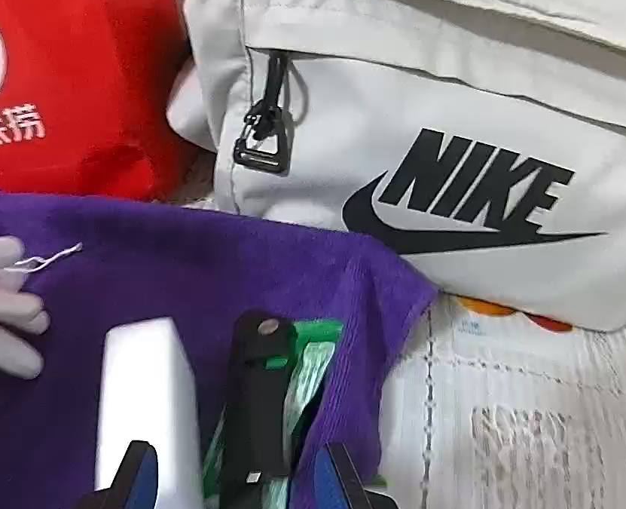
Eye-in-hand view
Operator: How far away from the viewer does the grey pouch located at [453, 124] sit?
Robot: 20.9 cm
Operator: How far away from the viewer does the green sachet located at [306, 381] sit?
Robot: 20.2 cm
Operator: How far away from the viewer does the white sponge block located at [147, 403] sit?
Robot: 15.7 cm
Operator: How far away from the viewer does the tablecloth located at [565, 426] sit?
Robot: 21.1 cm
